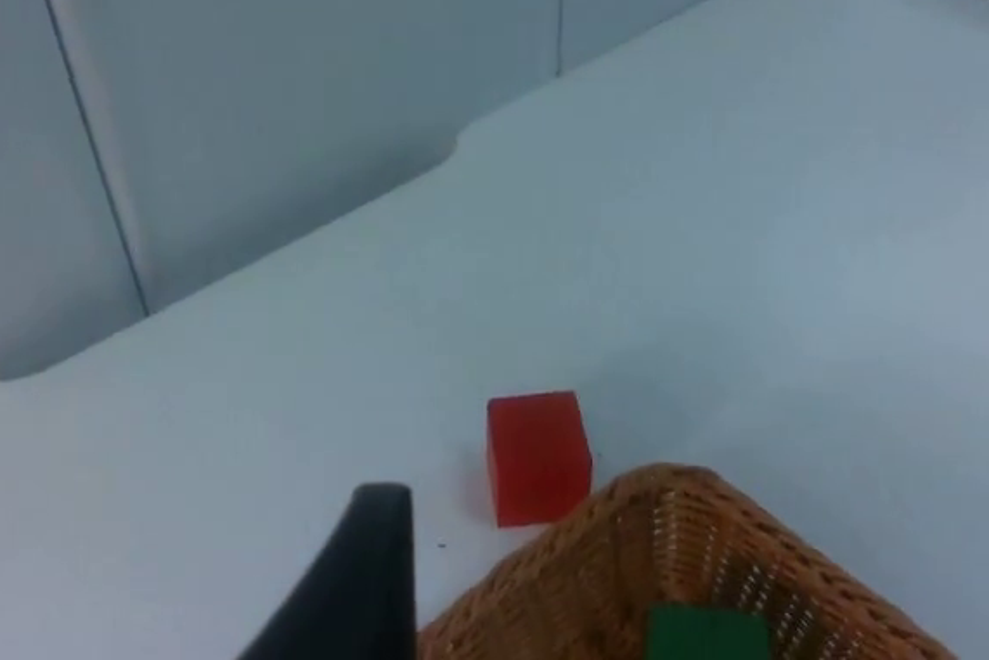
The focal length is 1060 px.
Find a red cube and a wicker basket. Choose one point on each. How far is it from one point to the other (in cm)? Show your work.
Red cube: pixel (541, 459), depth ≈ 53.1 cm
Wicker basket: pixel (667, 537), depth ≈ 50.5 cm
Gap in the image plane ≈ 6.5 cm
Depth gap = 53.1 − 50.5 = 2.6 cm
Distance = √(gap in the image plane² + depth gap²) = √(6.5² + 2.6²) = 7.0 cm
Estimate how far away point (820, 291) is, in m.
0.696
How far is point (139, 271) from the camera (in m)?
0.711
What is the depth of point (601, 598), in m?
0.502
